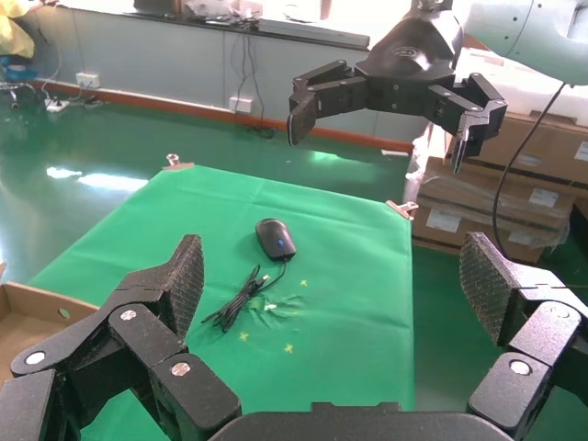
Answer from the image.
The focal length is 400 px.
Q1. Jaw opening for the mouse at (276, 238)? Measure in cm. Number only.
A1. 5.7

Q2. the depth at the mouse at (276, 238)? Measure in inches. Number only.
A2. 27.4

